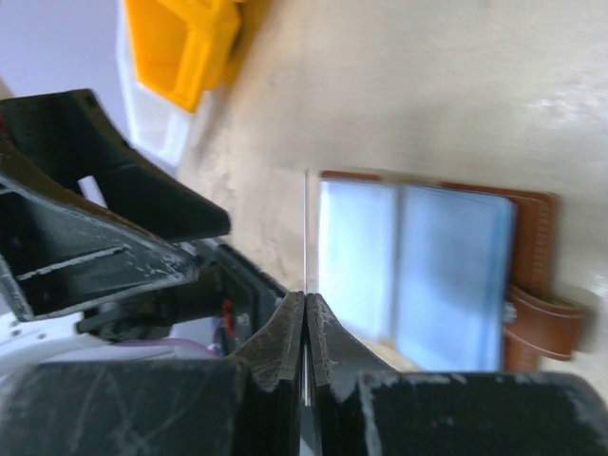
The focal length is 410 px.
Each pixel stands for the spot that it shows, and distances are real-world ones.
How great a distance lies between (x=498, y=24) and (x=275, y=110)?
0.211m

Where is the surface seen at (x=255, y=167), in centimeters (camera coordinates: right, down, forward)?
(-4.8, -5.9, 40.5)

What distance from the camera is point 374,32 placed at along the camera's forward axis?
240mm

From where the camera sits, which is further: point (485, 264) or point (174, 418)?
point (485, 264)

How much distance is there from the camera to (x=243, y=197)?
43.6 cm

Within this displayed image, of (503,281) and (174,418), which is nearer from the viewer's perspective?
(174,418)

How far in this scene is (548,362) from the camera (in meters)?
0.169

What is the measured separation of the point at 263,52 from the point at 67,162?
0.198 m

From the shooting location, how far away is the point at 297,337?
0.097 m

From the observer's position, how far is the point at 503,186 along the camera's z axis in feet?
0.586

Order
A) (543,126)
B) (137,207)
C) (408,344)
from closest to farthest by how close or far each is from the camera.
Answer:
(543,126) < (408,344) < (137,207)

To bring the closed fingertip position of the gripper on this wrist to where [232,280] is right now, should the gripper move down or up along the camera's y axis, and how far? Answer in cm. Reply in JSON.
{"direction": "down", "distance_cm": 3.0}

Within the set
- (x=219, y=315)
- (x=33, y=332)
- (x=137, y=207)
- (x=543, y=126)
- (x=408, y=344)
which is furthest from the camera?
(x=219, y=315)

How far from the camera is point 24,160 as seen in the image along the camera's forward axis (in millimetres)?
184

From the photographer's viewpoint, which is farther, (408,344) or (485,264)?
(408,344)

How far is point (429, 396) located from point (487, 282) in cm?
15.8

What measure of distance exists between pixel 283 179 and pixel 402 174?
143 millimetres

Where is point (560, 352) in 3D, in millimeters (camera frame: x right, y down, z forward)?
(98, 48, 154)

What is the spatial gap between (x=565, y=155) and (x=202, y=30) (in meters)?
0.303

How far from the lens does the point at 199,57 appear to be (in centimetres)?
37.6

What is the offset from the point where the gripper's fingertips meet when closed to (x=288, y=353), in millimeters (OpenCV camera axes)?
(-4, -2, -61)

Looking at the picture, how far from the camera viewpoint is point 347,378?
0.072 m

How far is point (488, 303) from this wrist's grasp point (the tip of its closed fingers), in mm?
83

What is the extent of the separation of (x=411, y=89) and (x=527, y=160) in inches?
3.04

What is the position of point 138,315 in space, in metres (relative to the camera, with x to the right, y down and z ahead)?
(-0.162, 0.086, 0.403)

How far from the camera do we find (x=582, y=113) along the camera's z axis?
14.9 centimetres

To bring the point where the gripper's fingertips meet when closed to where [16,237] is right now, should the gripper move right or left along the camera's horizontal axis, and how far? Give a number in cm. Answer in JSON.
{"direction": "left", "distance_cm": 13.2}
